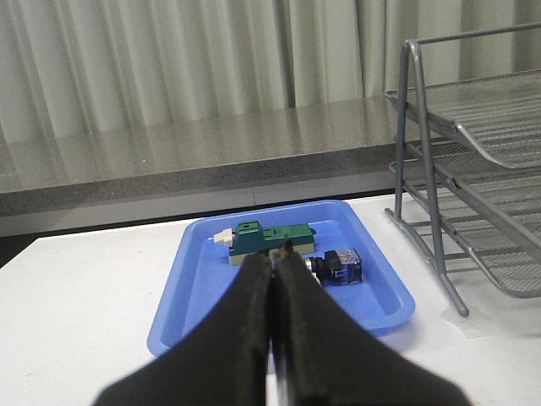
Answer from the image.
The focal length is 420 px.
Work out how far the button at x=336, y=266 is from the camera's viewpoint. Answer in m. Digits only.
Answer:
0.482
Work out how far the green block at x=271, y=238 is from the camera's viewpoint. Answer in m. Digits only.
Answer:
0.559
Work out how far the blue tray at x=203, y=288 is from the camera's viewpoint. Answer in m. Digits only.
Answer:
0.522
